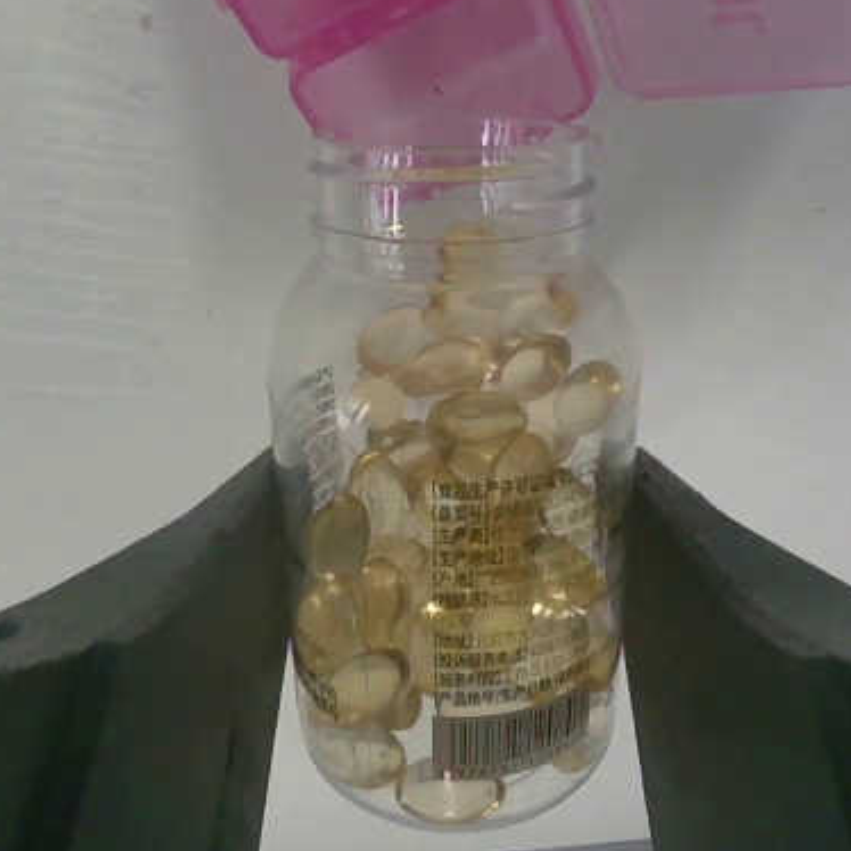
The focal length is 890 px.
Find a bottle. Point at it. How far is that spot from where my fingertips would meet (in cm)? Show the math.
Where the fingertips would meet: at (456, 462), depth ~ 14.9 cm
Bottle: at (453, 362), depth ~ 10.6 cm
Ahead = object depth - fingertip depth = 10.6 - 14.9 = -4.3 cm
Right of the fingertips ~ 0.0 cm
Down from the fingertips ~ -1.7 cm
Distance = sqrt(ahead**2 + right**2 + down**2) = sqrt((-4.3)**2 + 0.0**2 + (-1.7)**2) = 4.6 cm
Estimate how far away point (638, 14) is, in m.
0.117
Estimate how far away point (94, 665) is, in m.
0.063
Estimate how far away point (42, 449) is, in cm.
19.7
